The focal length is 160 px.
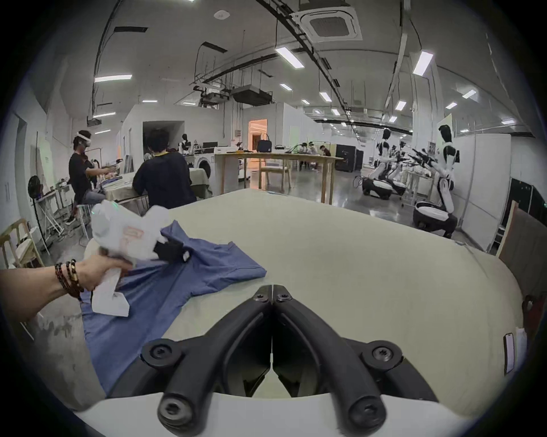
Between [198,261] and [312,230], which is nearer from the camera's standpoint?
[198,261]

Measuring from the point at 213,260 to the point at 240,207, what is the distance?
0.505 metres

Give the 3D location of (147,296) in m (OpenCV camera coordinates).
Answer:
(-0.291, 0.179, 0.269)

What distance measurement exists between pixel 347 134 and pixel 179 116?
798.9 cm

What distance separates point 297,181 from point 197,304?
428.4cm

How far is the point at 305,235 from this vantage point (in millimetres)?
590

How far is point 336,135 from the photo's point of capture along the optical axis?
7214mm

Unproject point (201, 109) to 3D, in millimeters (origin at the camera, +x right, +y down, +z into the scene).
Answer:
(-3344, -5066, 5875)

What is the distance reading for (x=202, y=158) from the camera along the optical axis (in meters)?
2.439

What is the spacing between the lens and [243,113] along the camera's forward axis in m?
6.909

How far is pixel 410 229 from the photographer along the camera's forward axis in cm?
66.0

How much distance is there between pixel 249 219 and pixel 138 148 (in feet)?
22.258

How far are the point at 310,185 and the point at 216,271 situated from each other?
149.45 inches

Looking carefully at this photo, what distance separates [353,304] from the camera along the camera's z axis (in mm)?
294

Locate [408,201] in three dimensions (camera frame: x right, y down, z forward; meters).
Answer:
(3.199, -0.399, 2.936)

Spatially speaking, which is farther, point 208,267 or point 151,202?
point 151,202

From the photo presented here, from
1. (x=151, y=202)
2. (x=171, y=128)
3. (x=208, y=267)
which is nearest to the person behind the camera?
(x=208, y=267)

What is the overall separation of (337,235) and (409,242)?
0.354 m

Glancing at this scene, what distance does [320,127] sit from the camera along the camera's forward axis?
7.394 meters

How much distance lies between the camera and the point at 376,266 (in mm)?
412

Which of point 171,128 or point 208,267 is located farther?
point 171,128

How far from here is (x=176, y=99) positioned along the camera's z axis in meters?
4.840

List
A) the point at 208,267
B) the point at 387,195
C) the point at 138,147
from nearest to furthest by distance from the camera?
the point at 208,267 < the point at 387,195 < the point at 138,147
